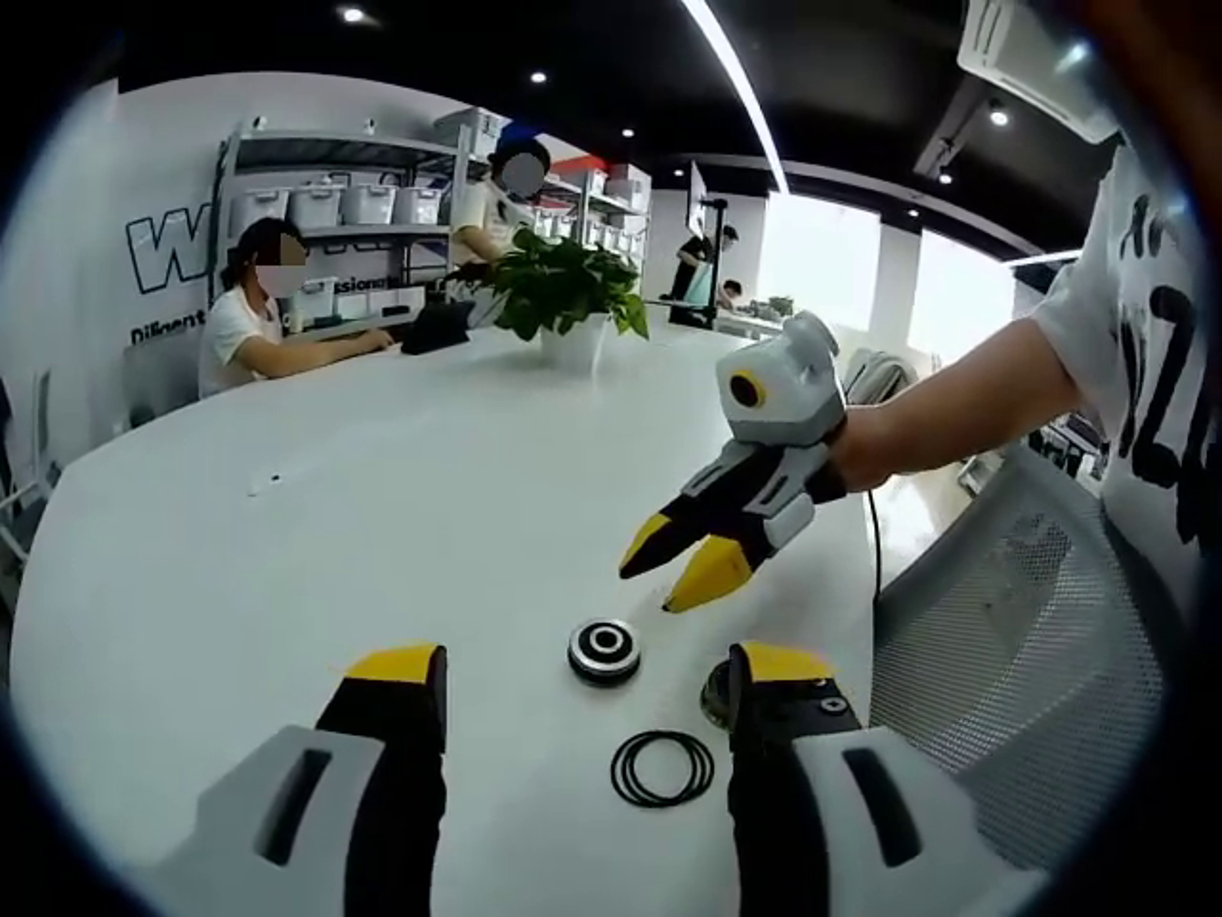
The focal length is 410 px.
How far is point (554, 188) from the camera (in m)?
2.89
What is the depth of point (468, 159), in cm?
191.7
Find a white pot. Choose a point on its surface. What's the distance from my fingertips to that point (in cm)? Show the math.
Where the fingertips would meet: pixel (617, 655), depth ≈ 11.6 cm
White pot: pixel (569, 352), depth ≈ 84.8 cm
Ahead = object depth - fingertip depth = 84.8 - 11.6 = 73.2 cm
Right of the fingertips ≈ -8.1 cm
Down from the fingertips ≈ -30.4 cm
Distance = sqrt(ahead^2 + right^2 + down^2) = sqrt(73.2^2 + (-8.1)^2 + (-30.4)^2) = 79.7 cm
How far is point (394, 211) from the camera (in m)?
1.75
